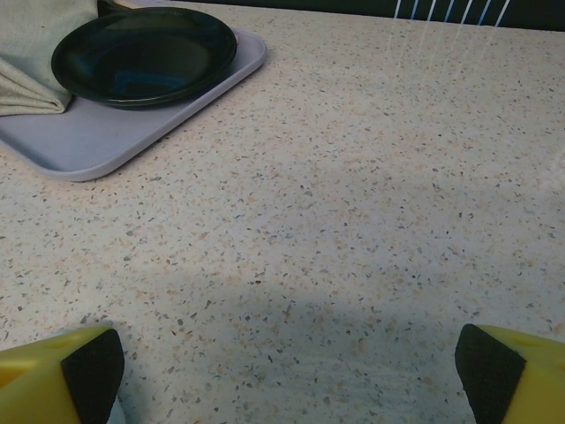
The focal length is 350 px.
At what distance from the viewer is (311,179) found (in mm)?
229

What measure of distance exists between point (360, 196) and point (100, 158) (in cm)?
17.7

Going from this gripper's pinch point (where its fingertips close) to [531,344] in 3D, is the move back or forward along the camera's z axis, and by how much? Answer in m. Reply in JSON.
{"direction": "back", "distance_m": 0.017}

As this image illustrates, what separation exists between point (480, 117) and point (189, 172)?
23.0 cm

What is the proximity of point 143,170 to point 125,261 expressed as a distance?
7.1cm

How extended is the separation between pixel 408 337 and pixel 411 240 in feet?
0.190

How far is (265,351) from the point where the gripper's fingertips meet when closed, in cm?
7.4

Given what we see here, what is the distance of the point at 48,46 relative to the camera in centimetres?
29.4

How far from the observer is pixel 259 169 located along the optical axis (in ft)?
0.770

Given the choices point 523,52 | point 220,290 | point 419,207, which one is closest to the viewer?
point 220,290

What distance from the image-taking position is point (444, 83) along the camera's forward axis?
0.998 feet

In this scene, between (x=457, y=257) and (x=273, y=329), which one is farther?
(x=457, y=257)

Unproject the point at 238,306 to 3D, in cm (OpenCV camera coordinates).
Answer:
(-2.3, 4.6, 17.4)

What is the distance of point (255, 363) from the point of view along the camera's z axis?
0.157 meters

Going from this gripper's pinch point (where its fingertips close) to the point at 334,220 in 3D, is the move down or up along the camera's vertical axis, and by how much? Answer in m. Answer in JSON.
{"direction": "up", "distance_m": 0.032}

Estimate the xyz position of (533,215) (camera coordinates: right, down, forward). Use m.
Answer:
(0.155, 0.000, 0.212)

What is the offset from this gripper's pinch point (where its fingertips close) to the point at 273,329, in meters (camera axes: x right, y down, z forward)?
(-0.006, 0.021, 0.074)

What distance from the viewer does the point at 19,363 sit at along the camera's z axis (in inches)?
2.74

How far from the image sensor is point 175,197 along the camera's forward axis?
0.716 ft

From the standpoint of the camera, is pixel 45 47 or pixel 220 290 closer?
pixel 220 290

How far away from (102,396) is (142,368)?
7.8 cm

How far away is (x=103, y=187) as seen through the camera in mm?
223

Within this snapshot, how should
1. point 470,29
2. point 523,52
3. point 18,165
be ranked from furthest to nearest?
point 470,29 > point 523,52 > point 18,165

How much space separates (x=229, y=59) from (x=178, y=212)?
0.473 feet

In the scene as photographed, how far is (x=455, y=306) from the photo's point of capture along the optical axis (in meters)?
0.175

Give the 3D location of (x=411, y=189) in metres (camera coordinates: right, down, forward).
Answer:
(0.083, -0.017, 0.224)

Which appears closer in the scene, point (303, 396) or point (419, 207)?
point (303, 396)
